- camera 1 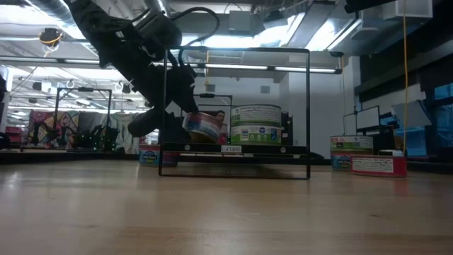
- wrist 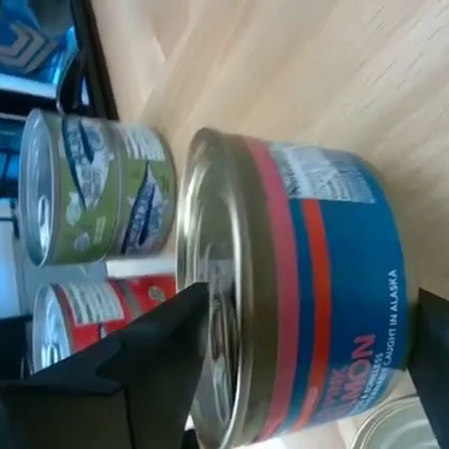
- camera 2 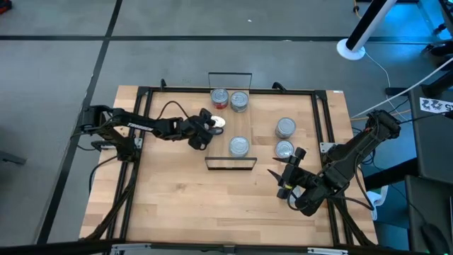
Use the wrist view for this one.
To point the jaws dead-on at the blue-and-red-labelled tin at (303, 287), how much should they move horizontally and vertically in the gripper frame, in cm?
Left 0.3 cm; up 1.6 cm
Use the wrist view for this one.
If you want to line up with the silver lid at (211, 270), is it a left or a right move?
Left
